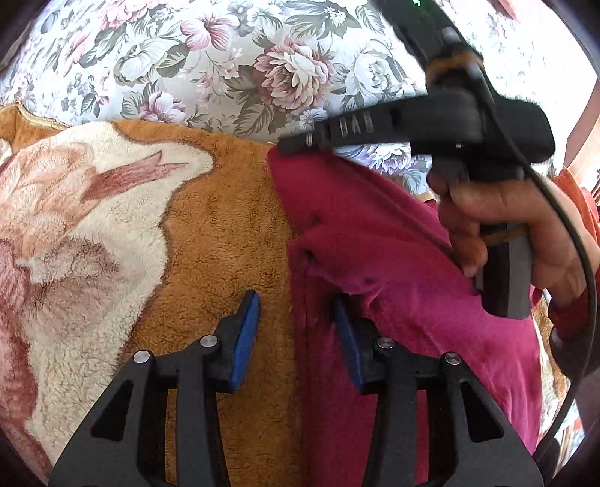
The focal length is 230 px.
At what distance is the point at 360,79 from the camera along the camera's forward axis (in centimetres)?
20.5

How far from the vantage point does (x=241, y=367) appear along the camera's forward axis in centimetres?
7.4

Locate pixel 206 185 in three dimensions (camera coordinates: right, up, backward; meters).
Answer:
(-0.071, 0.046, -0.166)

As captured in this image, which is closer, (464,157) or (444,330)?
(464,157)

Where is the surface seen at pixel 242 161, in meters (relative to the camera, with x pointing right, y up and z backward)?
(-0.052, 0.080, -0.206)

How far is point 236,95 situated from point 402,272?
0.226 metres

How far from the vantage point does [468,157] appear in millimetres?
81

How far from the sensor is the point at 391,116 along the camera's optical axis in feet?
0.273

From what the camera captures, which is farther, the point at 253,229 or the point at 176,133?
the point at 176,133

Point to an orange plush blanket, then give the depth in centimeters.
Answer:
(224,225), 14.8 centimeters

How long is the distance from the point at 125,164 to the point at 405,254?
0.722 ft

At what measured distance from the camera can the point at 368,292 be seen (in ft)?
0.414

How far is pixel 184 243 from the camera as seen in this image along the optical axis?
12.7cm

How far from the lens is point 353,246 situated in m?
0.119

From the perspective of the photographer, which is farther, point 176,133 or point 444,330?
point 176,133

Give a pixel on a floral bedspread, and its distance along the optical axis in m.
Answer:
[224, 74], 0.182 m

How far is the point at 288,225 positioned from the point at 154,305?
106 millimetres

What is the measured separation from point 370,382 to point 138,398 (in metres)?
0.074

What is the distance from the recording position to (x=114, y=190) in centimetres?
12.7

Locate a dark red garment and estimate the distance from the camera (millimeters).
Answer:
[375, 262], 115 millimeters
